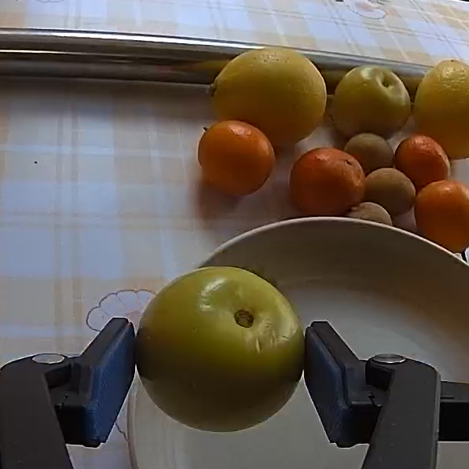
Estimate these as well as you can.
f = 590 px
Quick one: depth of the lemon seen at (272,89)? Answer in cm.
29.8 centimeters
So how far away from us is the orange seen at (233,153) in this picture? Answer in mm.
285 millimeters
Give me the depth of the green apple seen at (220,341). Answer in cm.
13.5 centimeters
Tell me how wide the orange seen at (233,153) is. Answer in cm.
3.8 centimeters
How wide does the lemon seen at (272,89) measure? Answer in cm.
5.9 centimeters
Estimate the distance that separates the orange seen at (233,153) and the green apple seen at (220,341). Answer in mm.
160 millimeters
